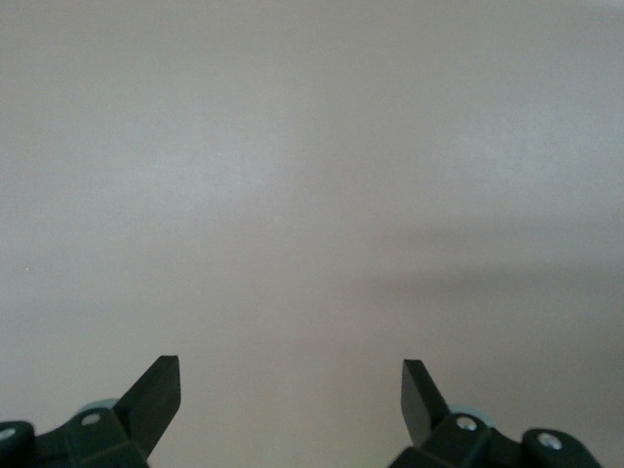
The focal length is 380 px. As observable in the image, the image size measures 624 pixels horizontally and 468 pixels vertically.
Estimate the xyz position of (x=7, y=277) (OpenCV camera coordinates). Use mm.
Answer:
(-521, 66, 635)

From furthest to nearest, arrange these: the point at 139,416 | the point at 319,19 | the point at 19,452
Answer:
the point at 319,19 > the point at 139,416 > the point at 19,452

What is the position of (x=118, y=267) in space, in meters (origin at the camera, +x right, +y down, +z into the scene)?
(-0.329, 0.049, 0.629)

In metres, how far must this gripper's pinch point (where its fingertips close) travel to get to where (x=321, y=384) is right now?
0.509

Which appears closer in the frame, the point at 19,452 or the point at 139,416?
the point at 19,452

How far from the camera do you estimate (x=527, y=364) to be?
0.623 m

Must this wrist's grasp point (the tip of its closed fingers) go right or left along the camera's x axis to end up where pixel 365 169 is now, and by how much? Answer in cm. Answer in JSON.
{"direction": "right", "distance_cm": 9.0}

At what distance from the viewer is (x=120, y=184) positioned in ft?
2.020

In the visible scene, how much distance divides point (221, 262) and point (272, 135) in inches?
8.79

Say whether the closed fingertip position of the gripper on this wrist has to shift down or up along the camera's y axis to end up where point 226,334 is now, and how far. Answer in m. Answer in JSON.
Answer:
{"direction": "down", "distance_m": 0.100}

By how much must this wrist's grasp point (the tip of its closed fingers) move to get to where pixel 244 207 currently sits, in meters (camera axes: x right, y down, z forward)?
(-0.105, -0.113, 0.450)

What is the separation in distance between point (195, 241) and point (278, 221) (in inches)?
5.54

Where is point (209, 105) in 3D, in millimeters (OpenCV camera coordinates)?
(-169, -211, 600)

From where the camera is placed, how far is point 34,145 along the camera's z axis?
0.613 m

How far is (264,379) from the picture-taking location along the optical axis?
640 millimetres

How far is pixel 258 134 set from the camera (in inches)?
23.73

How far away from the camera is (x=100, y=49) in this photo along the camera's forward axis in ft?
1.956

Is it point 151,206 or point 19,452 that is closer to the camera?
point 19,452

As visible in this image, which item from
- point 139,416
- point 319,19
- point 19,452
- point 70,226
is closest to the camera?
point 19,452

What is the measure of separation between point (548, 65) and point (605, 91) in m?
0.098

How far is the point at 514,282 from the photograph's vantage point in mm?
613

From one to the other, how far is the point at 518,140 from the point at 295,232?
38.1 centimetres

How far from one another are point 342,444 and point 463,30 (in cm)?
70.3

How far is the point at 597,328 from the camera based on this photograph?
615 millimetres

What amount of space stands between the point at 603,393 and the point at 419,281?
359 millimetres

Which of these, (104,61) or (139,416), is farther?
(104,61)

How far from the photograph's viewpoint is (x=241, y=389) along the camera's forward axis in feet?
2.109
